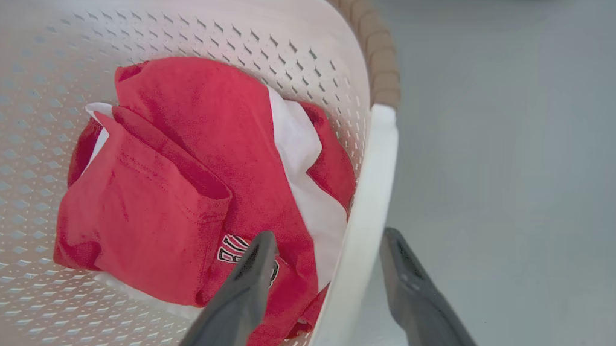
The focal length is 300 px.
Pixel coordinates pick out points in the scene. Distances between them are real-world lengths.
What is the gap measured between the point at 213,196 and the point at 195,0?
11.1cm

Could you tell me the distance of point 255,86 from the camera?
18.4cm

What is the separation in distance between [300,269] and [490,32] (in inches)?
9.75

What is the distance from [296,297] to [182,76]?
0.510 feet

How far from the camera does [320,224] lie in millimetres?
177

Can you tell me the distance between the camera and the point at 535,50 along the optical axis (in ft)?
0.768

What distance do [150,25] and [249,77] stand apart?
78 mm

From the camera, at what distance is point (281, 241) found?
180 millimetres

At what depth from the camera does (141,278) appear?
20.1 centimetres

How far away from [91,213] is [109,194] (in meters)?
0.023

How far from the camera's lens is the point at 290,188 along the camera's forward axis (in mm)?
179

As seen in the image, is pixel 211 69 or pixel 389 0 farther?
pixel 389 0

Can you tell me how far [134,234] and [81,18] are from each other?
147 mm

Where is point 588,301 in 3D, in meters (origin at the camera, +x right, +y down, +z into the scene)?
(0.212, 0.097, 0.203)

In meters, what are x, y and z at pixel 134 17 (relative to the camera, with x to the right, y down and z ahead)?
(-0.111, -0.100, 0.196)

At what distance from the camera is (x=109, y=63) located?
229 millimetres

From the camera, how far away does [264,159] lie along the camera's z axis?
0.603ft

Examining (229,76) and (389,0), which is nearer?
(229,76)

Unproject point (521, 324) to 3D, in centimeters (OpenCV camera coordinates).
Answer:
(16.5, 11.7, 21.2)

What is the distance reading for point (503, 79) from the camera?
0.789ft
